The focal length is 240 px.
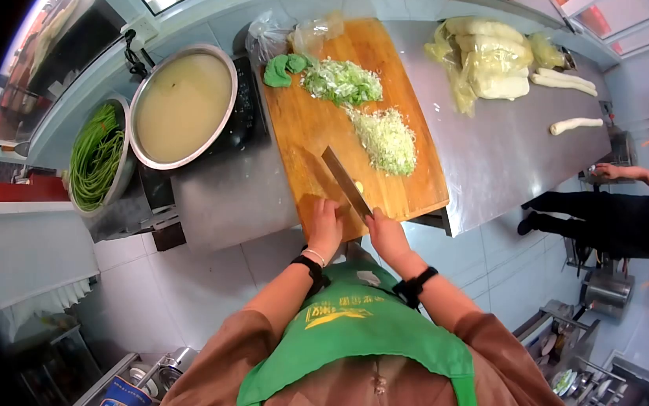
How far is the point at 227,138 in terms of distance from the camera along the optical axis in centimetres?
61.2

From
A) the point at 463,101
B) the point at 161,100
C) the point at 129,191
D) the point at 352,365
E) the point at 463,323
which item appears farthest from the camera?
the point at 463,101

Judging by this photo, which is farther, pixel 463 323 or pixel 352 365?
pixel 463 323

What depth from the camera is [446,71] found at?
0.683m

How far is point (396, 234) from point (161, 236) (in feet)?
5.056

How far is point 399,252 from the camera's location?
1.513 feet

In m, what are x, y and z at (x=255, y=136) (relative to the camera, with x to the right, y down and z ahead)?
(-0.199, -0.189, 0.655)

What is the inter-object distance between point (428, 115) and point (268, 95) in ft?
1.647

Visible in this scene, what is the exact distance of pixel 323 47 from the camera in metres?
0.635

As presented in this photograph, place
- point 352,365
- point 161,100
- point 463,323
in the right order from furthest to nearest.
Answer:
point 161,100 → point 463,323 → point 352,365

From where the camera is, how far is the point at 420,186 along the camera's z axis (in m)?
0.652

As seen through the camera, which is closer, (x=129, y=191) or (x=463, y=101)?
(x=129, y=191)

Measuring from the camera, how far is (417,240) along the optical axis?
1437 millimetres

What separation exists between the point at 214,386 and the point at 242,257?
4.296 feet

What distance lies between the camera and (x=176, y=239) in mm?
1373

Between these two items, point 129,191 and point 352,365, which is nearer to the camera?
point 352,365

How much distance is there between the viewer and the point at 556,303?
1442mm

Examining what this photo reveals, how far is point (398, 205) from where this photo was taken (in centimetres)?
65.3

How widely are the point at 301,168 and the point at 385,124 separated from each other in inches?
10.16

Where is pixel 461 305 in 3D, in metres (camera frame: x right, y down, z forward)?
(0.234, 0.178, 0.344)

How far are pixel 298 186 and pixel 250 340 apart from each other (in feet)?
1.400

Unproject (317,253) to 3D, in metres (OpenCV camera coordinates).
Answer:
(-0.016, 0.108, 0.518)

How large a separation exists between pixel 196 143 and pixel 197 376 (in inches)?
18.60
